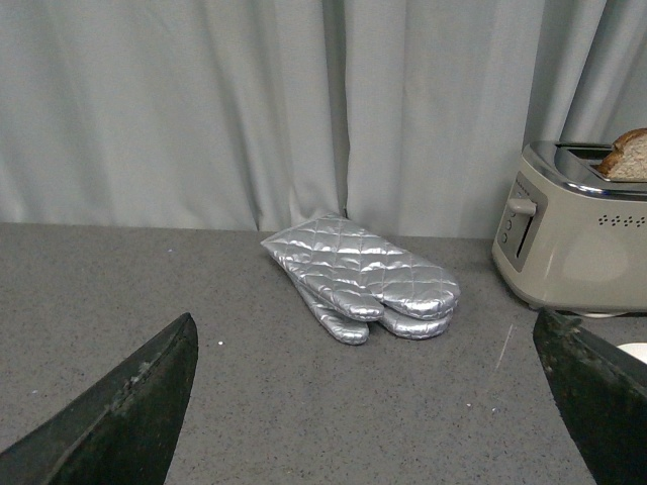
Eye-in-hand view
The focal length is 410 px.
The 3D distance between the spot at (x=139, y=87) and the spot at (x=61, y=433) comes to 62.0 centimetres.
Looking through the camera, the spot at (x=263, y=400) is about 41.2 centimetres away.
The z-distance from the camera to the spot at (x=74, y=298) is 53.9 centimetres.
The spot at (x=139, y=87) appears at a camera distance of 57.7 centimetres.
The segment joining the spot at (x=589, y=425) and the spot at (x=120, y=234) has a length of 71.9 centimetres.
Of the spot at (x=190, y=114) and the spot at (x=589, y=425), the one with the larger depth is the spot at (x=190, y=114).
The distance between the camera and the spot at (x=120, y=234) comes out to 67.8 centimetres.
The camera sees the spot at (x=61, y=433) at a depth of 6.2 centimetres.
